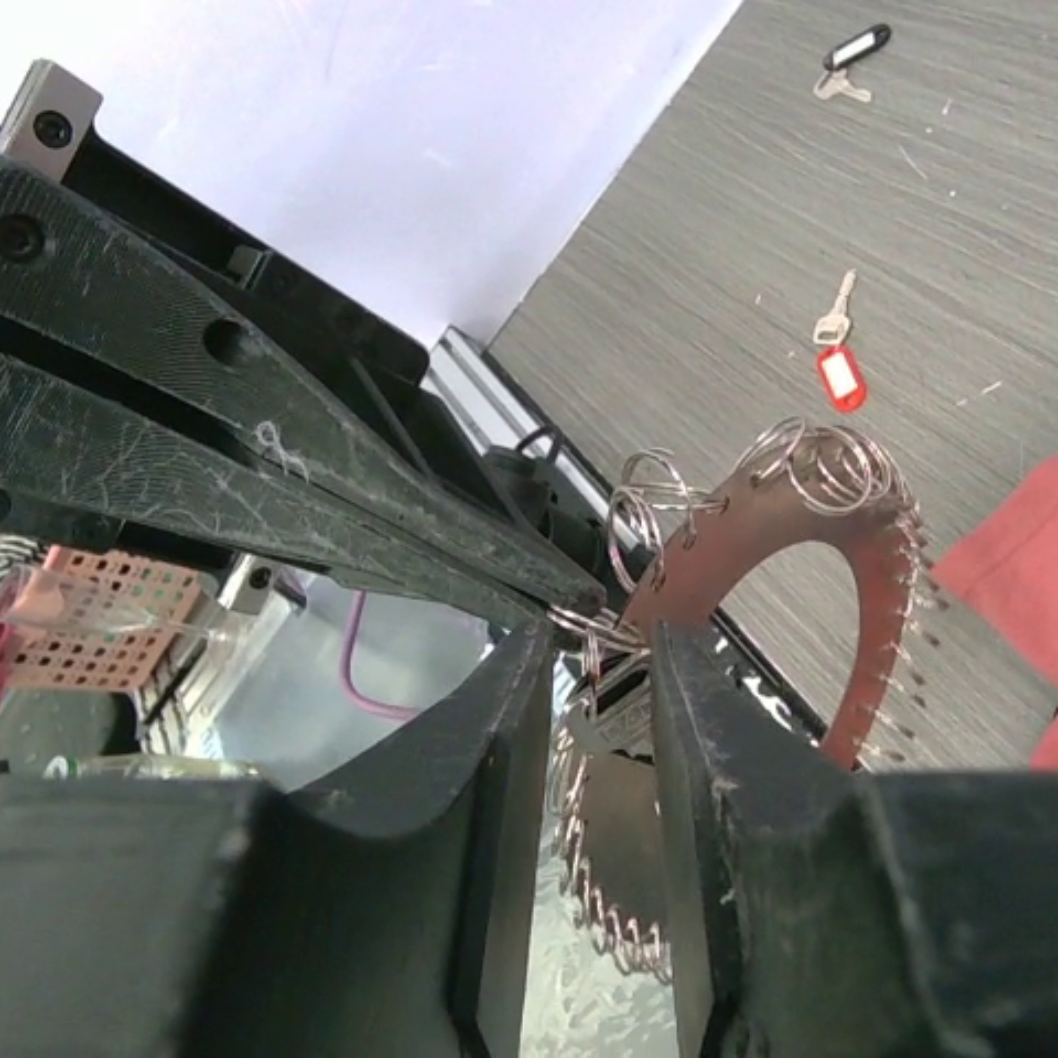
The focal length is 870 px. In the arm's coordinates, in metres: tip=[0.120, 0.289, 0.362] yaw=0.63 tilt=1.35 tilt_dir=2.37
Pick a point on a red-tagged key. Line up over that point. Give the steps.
Red-tagged key: at (840, 375)
Where the gripper would land: (1055, 814)
Offset right in the image: about -0.071 m
Offset up in the image: about 0.267 m
Image right, in the arm's axes = (cos(yaw), sin(yaw)) = (cos(0.63), sin(0.63)) = (0.808, 0.589)
Image up, in the arm's axes = (-sin(yaw), cos(yaw)) = (-0.589, 0.808)
Move = offset right * image right + offset up * image up = -0.071 * (0.808, 0.589) + 0.267 * (-0.589, 0.808) = (-0.215, 0.174) m
Target = tip + move = (0.120, 0.289) + (-0.215, 0.174) = (-0.095, 0.463) m
Distance to move = sqrt((-0.215)^2 + 0.174^2) = 0.277 m
Lined up before moving (within 0.02 m)? 0.277 >= 0.02, so no
